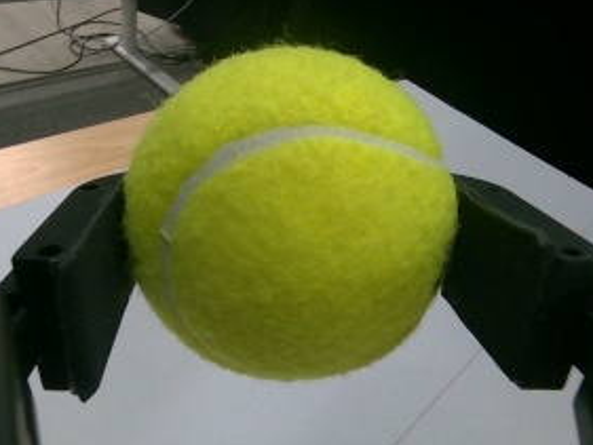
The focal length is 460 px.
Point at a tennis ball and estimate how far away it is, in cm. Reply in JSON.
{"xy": [290, 199], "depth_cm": 7.7}
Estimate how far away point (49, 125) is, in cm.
159.9
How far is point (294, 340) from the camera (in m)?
0.085
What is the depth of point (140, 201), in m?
0.090
